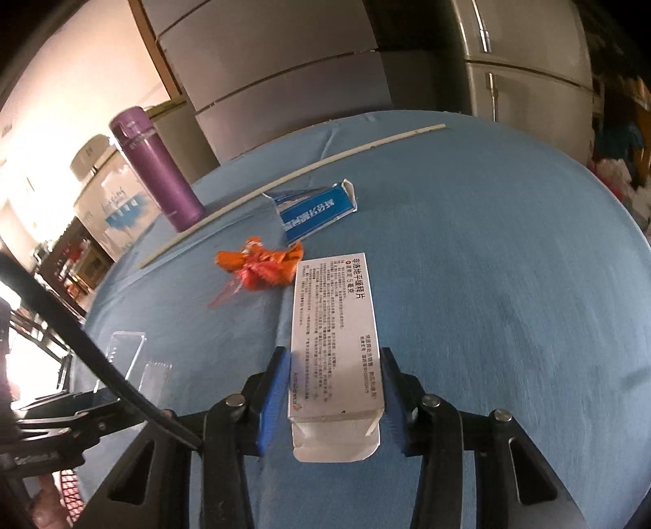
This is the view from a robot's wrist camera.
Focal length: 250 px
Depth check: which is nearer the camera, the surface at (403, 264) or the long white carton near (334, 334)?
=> I'd say the long white carton near (334, 334).
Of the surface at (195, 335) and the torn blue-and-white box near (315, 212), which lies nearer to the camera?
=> I'd say the surface at (195, 335).
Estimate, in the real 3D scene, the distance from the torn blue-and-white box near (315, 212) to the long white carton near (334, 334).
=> Approximately 0.143 meters.
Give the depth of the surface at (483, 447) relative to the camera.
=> The depth is 0.059 meters.
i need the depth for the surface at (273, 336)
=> Maybe 0.172 meters.
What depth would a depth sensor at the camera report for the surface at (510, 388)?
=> 0.103 meters from the camera.
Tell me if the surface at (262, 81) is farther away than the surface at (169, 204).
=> yes
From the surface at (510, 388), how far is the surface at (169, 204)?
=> They're about 0.449 meters apart.
